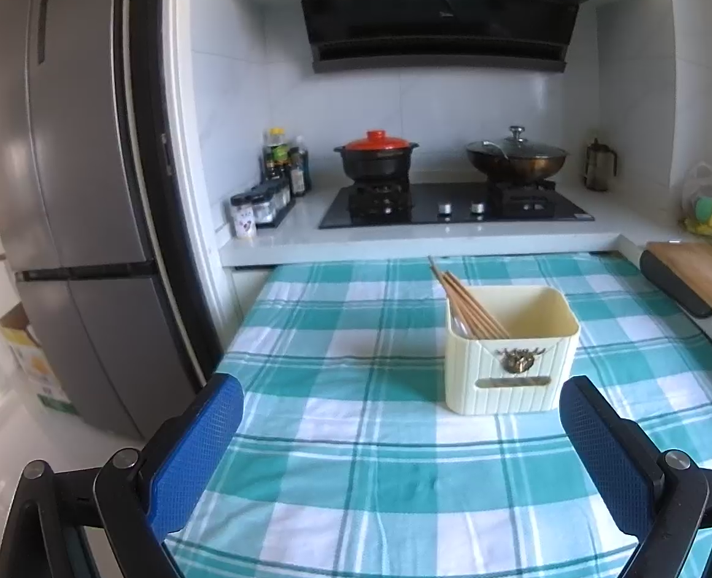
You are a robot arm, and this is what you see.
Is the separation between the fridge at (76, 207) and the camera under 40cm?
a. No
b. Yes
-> a. No
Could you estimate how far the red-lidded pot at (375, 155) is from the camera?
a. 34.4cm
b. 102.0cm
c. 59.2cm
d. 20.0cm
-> b. 102.0cm
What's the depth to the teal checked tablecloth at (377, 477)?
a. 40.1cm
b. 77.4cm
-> a. 40.1cm
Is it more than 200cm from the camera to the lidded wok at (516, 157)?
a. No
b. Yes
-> a. No
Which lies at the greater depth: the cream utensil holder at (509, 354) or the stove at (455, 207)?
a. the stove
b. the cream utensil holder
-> a. the stove
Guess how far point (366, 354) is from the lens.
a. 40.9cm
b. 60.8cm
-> b. 60.8cm
